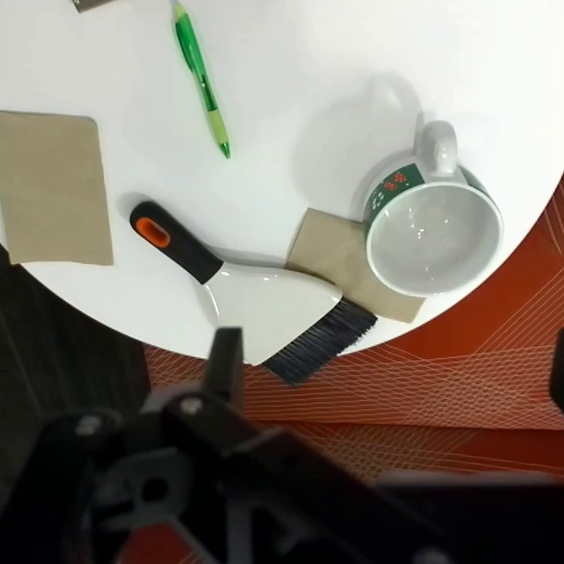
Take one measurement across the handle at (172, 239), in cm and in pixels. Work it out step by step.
Physical span ≈ 10.0 cm
Opposite edges: (134, 207), (213, 274)
Span in pixels = √((213 - 134)² + (274 - 207)²) = 104 px
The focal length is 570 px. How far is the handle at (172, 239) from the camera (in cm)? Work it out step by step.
Distance from the camera = focal length × physical span / span in pixels = 570 × 10.0 / 104 = 54.8 cm
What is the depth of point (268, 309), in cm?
60.0
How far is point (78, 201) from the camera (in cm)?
57.3
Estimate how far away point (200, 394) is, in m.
0.118
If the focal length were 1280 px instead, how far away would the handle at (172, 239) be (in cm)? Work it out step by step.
Distance from the camera = focal length × physical span / span in pixels = 1280 × 10.0 / 104 = 123.1 cm
